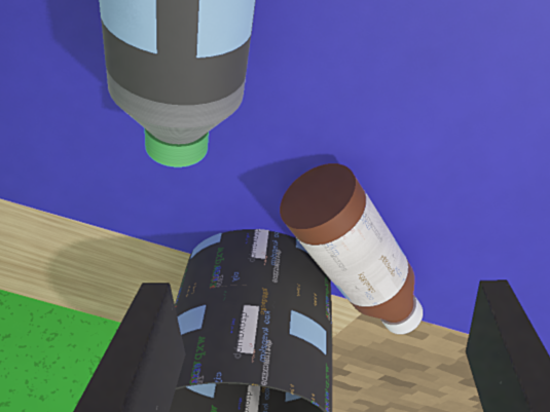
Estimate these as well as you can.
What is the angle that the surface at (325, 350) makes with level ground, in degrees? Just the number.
89

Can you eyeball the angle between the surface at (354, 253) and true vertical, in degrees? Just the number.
69

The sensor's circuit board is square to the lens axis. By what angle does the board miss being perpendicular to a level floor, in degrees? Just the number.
43

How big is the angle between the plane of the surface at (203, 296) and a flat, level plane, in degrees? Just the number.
89

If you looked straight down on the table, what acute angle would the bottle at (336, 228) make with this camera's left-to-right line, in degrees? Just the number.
60

